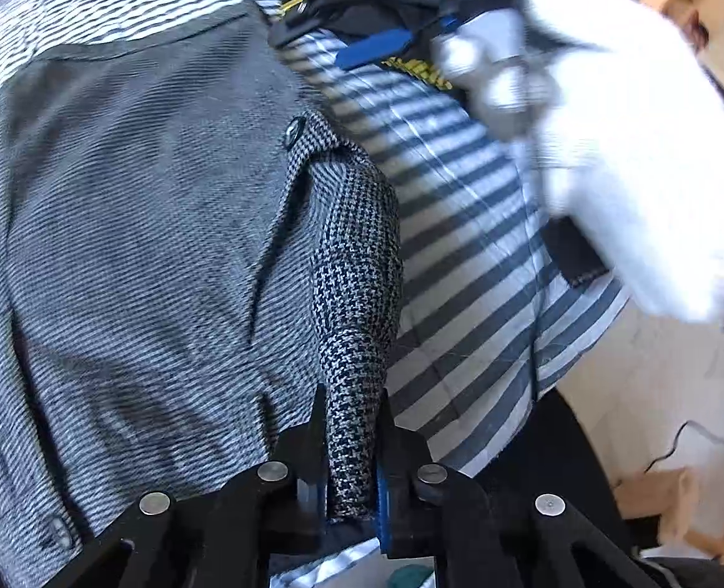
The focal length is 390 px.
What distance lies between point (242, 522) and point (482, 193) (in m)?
0.223

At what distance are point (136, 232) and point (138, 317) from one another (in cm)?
4.7

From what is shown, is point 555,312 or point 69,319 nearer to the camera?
point 69,319

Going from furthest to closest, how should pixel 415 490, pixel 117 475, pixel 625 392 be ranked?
pixel 625 392, pixel 117 475, pixel 415 490

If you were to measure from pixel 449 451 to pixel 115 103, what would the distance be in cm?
28.7

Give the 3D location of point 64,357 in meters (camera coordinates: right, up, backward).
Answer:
(-0.138, -0.029, -0.139)

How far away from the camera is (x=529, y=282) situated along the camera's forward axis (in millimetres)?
219

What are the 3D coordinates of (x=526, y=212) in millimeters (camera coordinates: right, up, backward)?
(109, 54, -236)

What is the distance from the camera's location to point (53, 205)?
0.516ft

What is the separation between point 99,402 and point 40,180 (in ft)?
0.474

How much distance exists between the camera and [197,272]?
0.172 m

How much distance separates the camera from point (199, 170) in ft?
0.631

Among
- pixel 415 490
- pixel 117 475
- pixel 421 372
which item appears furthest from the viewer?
pixel 421 372

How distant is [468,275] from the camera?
0.208m

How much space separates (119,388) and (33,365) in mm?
52

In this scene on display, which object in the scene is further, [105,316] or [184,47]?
[184,47]

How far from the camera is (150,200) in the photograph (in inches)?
7.12

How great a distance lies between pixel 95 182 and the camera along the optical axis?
172 millimetres

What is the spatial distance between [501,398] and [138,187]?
0.227 metres

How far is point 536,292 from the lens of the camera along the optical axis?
0.219m

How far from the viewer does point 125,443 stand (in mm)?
132

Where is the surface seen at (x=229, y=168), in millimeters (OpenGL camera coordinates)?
(-72, 69, -194)

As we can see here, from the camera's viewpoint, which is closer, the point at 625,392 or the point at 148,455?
the point at 148,455
